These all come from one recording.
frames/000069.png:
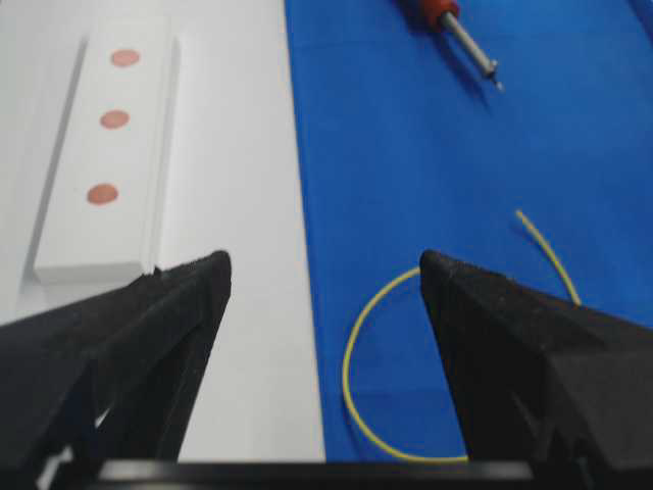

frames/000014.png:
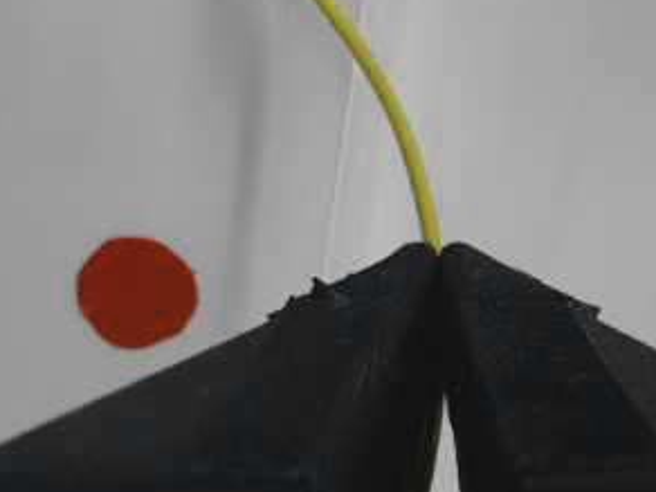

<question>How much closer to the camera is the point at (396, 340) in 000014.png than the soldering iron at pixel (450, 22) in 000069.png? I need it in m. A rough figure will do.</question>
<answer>0.35</answer>
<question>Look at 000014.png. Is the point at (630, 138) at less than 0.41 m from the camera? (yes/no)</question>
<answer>Yes.</answer>
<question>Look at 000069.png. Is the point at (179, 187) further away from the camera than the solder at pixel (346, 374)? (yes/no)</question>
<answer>Yes.</answer>
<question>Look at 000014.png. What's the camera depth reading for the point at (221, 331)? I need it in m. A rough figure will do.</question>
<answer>0.21</answer>
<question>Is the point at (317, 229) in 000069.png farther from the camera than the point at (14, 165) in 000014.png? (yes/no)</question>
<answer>Yes.</answer>
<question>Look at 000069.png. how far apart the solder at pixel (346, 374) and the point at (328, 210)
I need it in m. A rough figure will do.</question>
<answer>0.11</answer>
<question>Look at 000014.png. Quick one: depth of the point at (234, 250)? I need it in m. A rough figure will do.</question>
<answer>0.21</answer>
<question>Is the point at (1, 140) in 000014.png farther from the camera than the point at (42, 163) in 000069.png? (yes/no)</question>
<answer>No.</answer>
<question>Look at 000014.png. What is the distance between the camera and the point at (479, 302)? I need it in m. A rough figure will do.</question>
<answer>0.13</answer>
